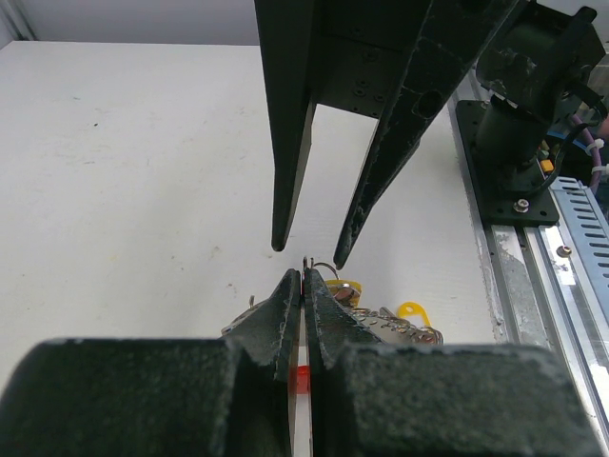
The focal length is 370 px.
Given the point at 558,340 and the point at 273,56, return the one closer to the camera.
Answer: The point at 273,56.
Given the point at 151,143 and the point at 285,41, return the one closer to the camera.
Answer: The point at 285,41.
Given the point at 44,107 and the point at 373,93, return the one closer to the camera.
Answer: The point at 373,93.
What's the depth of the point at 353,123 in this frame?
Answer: 45.5 centimetres.
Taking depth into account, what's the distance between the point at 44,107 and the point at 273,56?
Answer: 52.1 centimetres.
